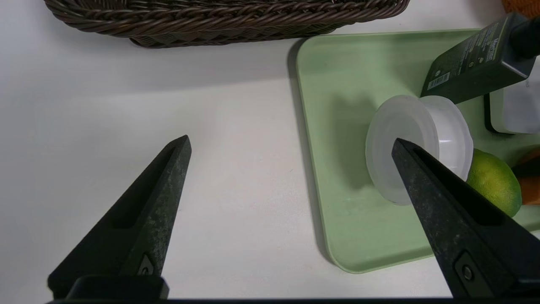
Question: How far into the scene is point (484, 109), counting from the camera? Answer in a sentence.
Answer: Judging by eye, point (484, 109) is 35.3 centimeters from the camera.

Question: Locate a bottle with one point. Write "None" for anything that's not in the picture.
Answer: (472, 59)

